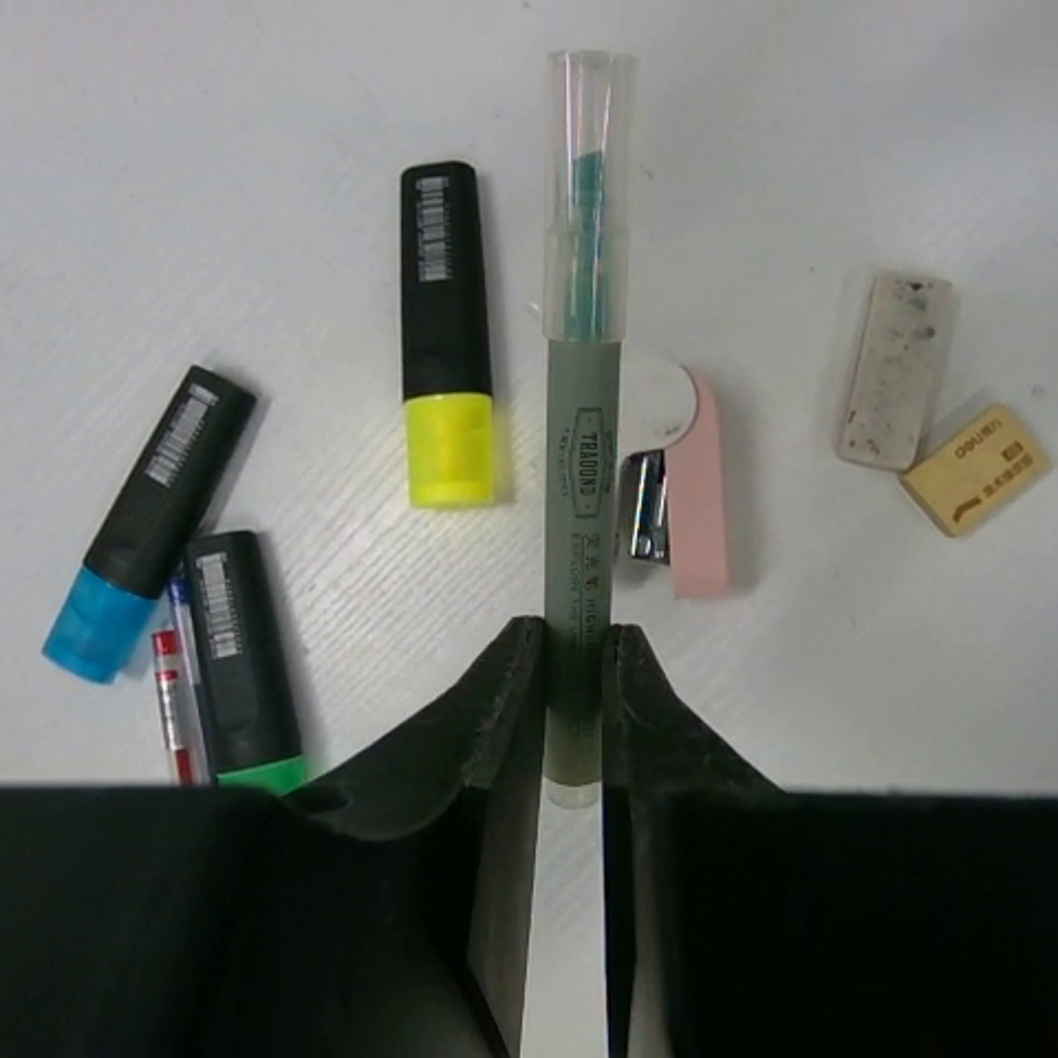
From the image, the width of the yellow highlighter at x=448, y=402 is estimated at 2.6 centimeters.
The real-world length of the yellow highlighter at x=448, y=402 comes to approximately 10.4 centimeters.
